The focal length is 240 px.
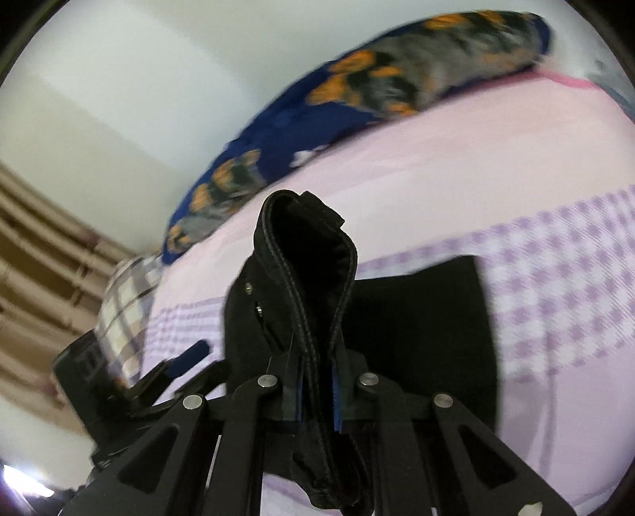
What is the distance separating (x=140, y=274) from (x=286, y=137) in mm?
753

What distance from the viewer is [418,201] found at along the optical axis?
245 mm

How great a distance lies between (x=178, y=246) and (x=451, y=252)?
0.676 m

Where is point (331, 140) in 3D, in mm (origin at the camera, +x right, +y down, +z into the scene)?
(24, -211, 369)

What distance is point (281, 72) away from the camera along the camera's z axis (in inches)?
14.48

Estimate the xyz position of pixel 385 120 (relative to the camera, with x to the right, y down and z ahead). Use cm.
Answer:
(10.8, -23.2, 32.6)

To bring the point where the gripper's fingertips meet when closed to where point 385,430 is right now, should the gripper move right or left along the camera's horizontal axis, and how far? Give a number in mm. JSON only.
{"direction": "right", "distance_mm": 18}

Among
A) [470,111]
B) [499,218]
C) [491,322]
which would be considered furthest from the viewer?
[470,111]

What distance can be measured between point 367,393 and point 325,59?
0.512m

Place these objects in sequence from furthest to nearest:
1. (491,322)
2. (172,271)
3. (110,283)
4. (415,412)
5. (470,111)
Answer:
1. (110,283)
2. (172,271)
3. (470,111)
4. (491,322)
5. (415,412)

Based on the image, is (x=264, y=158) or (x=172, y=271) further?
(x=172, y=271)

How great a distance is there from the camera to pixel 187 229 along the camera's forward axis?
0.570 m

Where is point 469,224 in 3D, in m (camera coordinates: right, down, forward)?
(0.145, -0.041, 0.198)

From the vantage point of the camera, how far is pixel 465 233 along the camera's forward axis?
0.650 ft

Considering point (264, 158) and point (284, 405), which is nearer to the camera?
point (284, 405)

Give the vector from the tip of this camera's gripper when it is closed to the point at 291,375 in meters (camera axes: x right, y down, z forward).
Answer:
(-0.011, 0.005, -0.042)

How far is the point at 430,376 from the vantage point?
5.72 inches

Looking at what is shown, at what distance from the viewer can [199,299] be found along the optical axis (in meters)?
0.466

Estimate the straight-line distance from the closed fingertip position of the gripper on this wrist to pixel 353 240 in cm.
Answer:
17.2

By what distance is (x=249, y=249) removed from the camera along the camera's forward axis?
416 millimetres

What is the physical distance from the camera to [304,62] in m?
0.349

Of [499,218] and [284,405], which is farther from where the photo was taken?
[499,218]

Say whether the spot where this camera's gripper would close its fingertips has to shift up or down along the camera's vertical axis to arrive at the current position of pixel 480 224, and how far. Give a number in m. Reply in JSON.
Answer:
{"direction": "up", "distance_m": 0.078}

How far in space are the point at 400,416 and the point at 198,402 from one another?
65 millimetres

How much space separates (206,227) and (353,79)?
457 millimetres

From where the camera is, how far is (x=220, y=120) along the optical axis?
0.466m

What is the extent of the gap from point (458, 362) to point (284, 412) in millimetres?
129
